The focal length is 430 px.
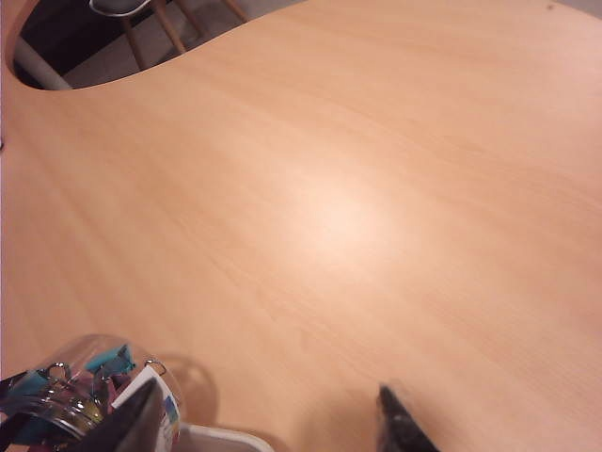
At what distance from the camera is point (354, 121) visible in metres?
0.465

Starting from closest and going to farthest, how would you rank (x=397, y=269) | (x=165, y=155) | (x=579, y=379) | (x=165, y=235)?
(x=579, y=379)
(x=397, y=269)
(x=165, y=235)
(x=165, y=155)

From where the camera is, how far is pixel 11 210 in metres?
0.627

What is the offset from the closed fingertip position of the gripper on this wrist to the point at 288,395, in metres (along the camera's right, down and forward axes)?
(-0.005, 0.094, 0.233)

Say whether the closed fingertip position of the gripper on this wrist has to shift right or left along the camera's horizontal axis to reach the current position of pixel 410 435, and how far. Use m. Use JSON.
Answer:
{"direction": "right", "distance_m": 0.028}

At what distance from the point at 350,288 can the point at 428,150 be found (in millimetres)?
155

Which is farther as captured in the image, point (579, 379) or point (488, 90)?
point (488, 90)

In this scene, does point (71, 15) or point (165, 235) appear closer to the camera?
point (165, 235)

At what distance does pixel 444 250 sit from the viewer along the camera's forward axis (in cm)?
34.6

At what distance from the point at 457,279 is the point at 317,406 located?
14.2cm

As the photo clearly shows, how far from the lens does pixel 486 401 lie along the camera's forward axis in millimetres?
279

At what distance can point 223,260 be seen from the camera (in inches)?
16.80

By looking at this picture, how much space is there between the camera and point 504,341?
29.4 cm

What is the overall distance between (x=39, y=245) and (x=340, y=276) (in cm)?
41.8

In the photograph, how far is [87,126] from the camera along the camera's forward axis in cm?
67.9

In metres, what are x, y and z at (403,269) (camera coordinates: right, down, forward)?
(0.079, 0.037, 0.350)

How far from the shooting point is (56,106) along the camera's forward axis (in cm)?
75.9

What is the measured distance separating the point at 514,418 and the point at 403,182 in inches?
8.23

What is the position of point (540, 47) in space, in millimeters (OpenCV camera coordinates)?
(229, -173, 421)

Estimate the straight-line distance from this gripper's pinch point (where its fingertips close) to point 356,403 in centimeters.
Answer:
23.5

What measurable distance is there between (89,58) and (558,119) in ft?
9.500

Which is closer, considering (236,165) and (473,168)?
(473,168)

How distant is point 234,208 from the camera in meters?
0.459

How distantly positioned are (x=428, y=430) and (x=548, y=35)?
1.273 ft

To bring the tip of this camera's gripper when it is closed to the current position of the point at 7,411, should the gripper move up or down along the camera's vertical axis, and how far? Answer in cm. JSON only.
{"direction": "down", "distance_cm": 6.2}

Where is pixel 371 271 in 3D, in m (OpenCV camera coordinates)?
(0.054, 0.040, 0.359)

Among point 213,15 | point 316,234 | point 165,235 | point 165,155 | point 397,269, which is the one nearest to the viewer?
point 397,269
